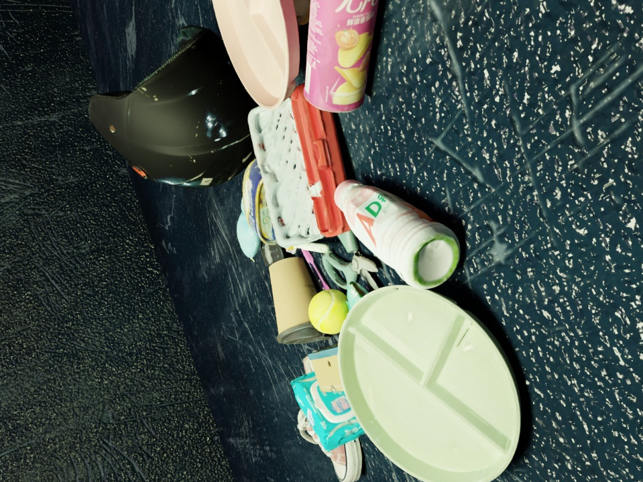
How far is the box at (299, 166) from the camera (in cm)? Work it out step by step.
Edges: (298, 85), (334, 236)
Actual size parallel to the image plane ~ 20.7 cm
Size in the image = sqrt((334 - 298)**2 + (236 - 85)**2) = 155 px
Focal length ~ 620 px
Distance from the camera = focal length * actual size / size in the image = 620 * 20.7 / 155 = 82.8 cm
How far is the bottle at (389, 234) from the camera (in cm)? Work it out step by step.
Edges: (334, 194), (453, 273)
Actual size parallel to the image plane ~ 15.6 cm
Size in the image = sqrt((453 - 334)**2 + (273 - 194)**2) = 143 px
Distance from the camera = focal length * actual size / size in the image = 620 * 15.6 / 143 = 67.6 cm
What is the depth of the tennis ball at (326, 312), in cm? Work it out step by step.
Edges: (329, 289), (329, 334)
Actual size parallel to the image plane ~ 6.7 cm
Size in the image = 334 - 289 = 45 px
Distance from the camera = focal length * actual size / size in the image = 620 * 6.7 / 45 = 92.3 cm
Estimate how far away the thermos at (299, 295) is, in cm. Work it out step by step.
Edges: (288, 257), (302, 343)
Actual size parallel to the image plane ~ 14.2 cm
Size in the image = sqrt((302 - 288)**2 + (343 - 257)**2) = 87 px
Distance from the camera = focal length * actual size / size in the image = 620 * 14.2 / 87 = 101.2 cm
